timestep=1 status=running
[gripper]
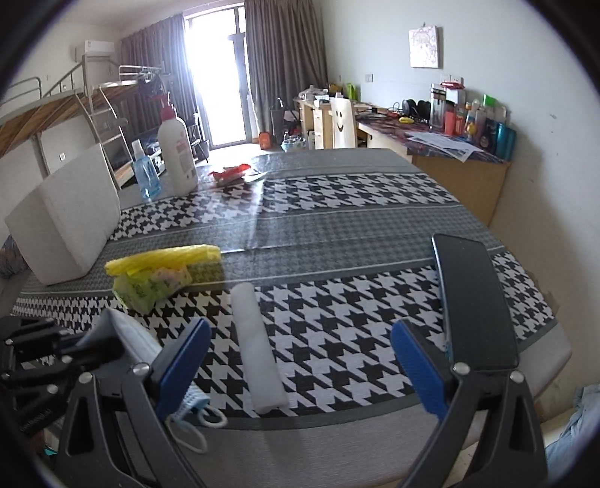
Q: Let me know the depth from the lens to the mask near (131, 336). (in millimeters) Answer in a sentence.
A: It's roughly 109 mm from the lens.
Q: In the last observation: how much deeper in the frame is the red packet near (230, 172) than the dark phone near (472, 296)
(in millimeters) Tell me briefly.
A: Approximately 217 mm.
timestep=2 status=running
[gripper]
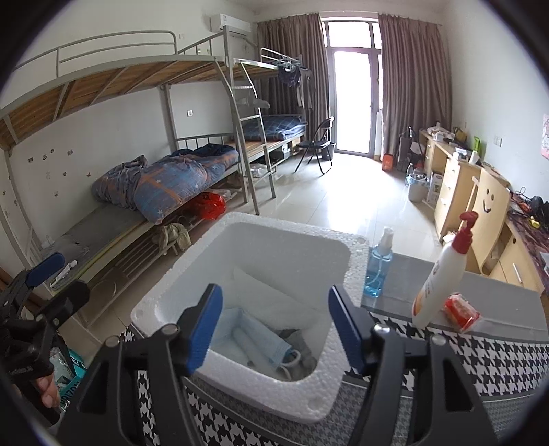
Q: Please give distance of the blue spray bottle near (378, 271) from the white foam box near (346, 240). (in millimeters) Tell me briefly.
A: 147 mm or so.
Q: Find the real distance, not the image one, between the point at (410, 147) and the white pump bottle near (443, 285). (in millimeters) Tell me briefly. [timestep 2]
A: roughly 2977 mm
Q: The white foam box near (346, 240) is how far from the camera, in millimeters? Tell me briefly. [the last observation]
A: 203 mm from the camera.
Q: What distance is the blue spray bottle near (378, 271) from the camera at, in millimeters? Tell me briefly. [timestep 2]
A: Approximately 303 mm.
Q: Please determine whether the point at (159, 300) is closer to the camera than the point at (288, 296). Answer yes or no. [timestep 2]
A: yes
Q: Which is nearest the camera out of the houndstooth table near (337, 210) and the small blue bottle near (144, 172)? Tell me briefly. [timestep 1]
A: The houndstooth table.
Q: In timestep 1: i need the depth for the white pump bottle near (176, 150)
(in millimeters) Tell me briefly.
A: About 327 mm.
